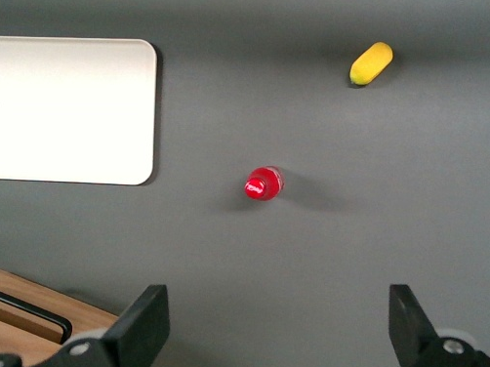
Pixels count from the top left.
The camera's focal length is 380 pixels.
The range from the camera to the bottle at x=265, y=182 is 0.52 m.
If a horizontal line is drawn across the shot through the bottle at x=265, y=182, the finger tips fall below it.
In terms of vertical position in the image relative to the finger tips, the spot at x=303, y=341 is further down.
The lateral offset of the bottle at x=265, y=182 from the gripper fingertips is 0.04 m left.
